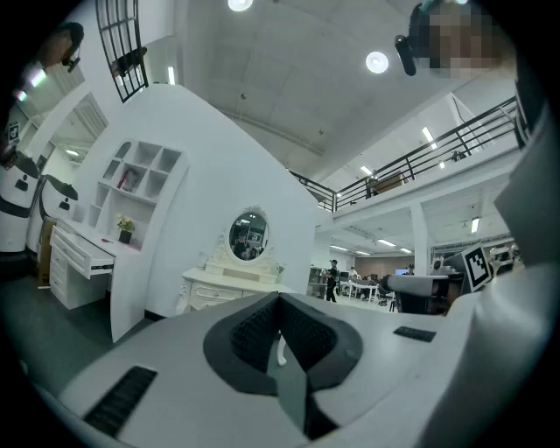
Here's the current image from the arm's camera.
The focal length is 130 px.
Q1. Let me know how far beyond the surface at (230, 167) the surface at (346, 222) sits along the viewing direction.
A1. About 2.38 m.

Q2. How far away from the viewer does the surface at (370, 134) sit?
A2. The depth is 3.29 m.

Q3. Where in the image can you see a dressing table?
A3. (229, 284)

